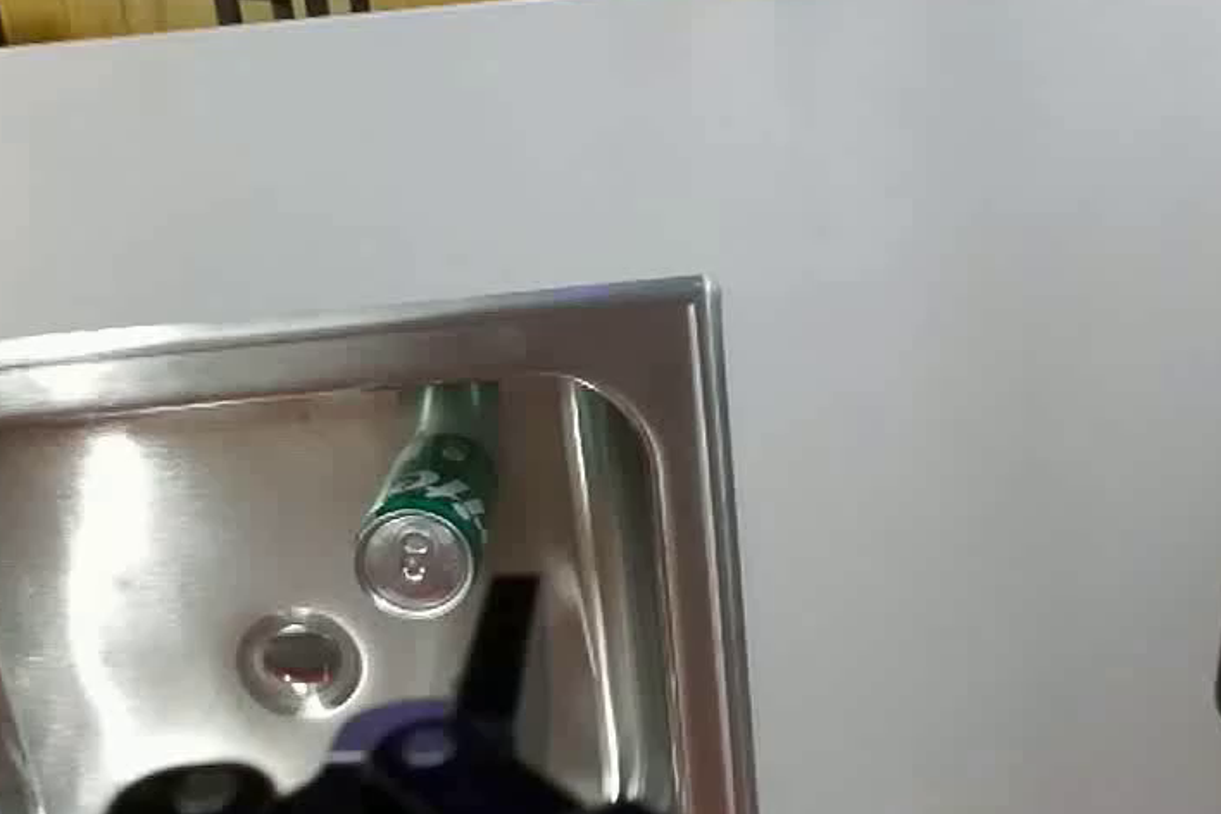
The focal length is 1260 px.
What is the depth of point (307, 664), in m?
0.683
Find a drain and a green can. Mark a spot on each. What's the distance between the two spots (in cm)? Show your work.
Drain: at (295, 645), depth ≈ 67.9 cm
Green can: at (425, 528), depth ≈ 57.2 cm
Gap in the image plane ≈ 11.0 cm
Depth gap = 67.9 - 57.2 = 10.7 cm
Total distance = √(gap in the image plane² + depth gap²) = √(11.0² + 10.7²) = 15.3 cm
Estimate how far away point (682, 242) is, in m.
0.504
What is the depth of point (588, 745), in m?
0.695
